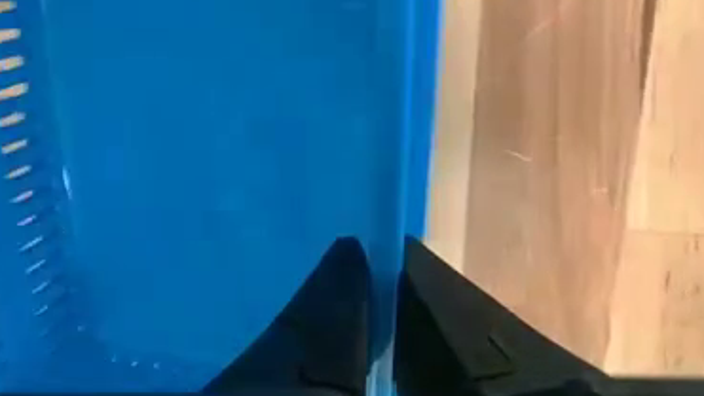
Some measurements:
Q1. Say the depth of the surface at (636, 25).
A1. 164 mm

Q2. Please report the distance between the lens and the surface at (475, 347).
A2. 69 mm

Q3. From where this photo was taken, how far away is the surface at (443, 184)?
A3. 185 mm

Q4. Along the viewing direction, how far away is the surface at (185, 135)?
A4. 173 mm

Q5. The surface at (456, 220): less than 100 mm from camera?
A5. no

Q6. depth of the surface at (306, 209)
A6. 176 mm

